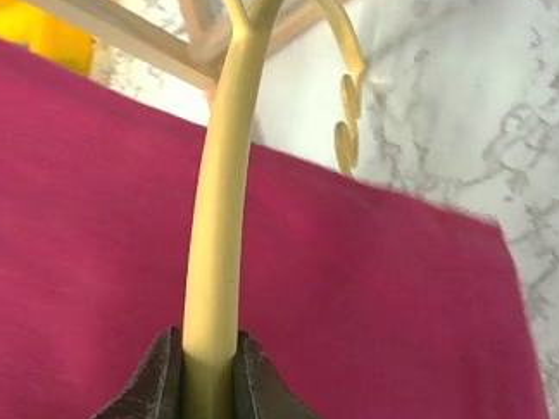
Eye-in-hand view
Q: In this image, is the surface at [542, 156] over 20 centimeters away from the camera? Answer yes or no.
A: yes
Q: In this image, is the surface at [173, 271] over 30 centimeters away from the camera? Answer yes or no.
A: no
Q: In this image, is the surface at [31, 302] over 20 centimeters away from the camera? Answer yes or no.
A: no
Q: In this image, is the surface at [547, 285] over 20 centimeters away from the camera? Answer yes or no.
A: yes
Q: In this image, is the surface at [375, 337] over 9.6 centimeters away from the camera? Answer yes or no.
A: yes
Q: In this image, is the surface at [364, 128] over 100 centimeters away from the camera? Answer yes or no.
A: no
